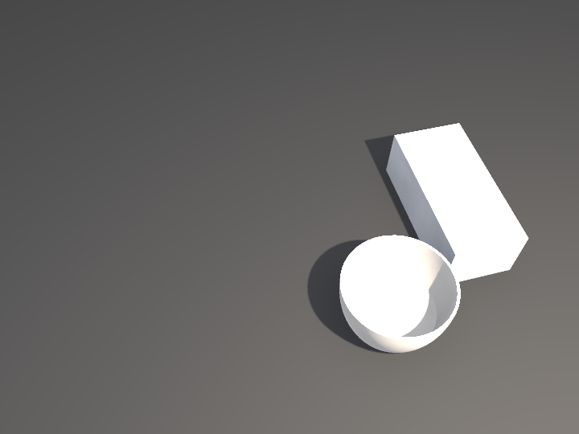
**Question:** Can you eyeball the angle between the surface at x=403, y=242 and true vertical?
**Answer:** 4°

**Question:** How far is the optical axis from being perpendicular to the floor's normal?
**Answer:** 54°

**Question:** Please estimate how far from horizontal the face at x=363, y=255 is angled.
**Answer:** 84°

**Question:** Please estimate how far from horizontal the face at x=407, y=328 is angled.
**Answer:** 0°

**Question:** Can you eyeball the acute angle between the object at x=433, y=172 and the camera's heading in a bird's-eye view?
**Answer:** 18°

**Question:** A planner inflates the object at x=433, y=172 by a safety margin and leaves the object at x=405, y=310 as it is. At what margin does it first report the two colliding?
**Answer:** 7 millimetres

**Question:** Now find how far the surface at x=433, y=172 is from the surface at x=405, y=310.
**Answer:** 134 millimetres

